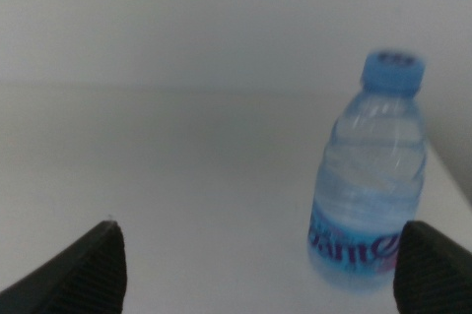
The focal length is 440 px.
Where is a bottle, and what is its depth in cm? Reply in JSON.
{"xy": [370, 176], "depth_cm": 25.9}
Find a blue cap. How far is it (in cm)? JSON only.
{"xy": [393, 68], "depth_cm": 23.1}
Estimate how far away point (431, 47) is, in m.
0.545
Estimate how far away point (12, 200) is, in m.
0.374
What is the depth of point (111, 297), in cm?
10.8
